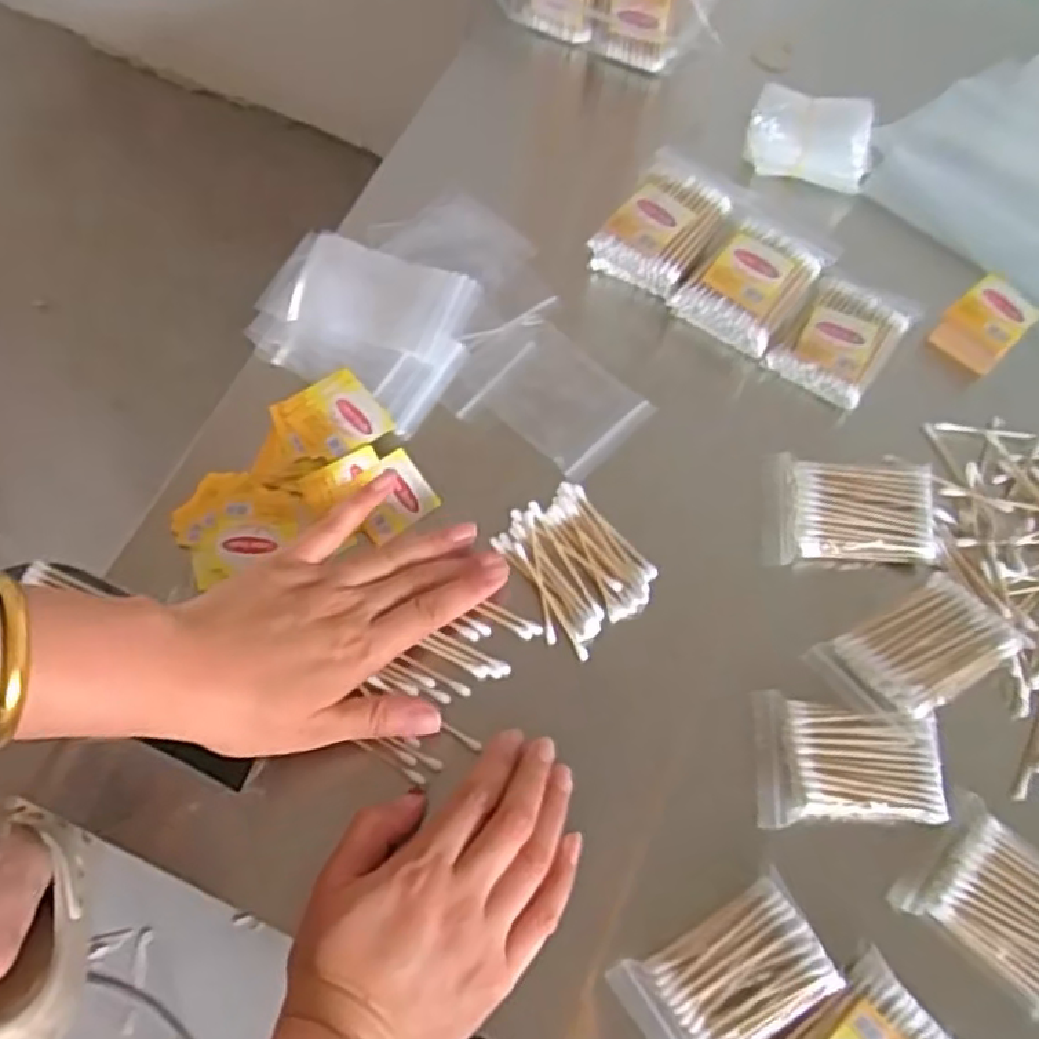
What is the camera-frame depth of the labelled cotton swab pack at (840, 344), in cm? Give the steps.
Opposite edges: (875, 289), (805, 391)
Real size parallel to the image plane ≈ 7.4 cm
Size in pixels = √((875 - 805)² + (391 - 289)²) = 124 px
Focal length ≈ 910 px
Depth = focal length × real size / size in pixels = 910 × 7.4 / 124 = 54.3 cm
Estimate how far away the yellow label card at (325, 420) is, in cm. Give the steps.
Opposite edges: (284, 446), (374, 397)
Real size parallel to the image plane ≈ 5.8 cm
Size in pixels = √((374 - 284)² + (446 - 397)²) = 102 px
Depth = focal length × real size / size in pixels = 910 × 5.8 / 102 = 51.7 cm
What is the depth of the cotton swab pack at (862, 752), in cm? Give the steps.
Opposite edges: (755, 760), (941, 761)
Real size parallel to the image plane ≈ 9.2 cm
Size in pixels = √((941 - 755)² + (761 - 760)²) = 186 px
Depth = focal length × real size / size in pixels = 910 × 9.2 / 186 = 45.0 cm
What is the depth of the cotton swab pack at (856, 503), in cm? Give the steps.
Opposite edges: (774, 509), (933, 509)
Real size parallel to the image plane ≈ 8.7 cm
Size in pixels = 933 - 774 = 159 px
Depth = focal length × real size / size in pixels = 910 × 8.7 / 159 = 49.8 cm
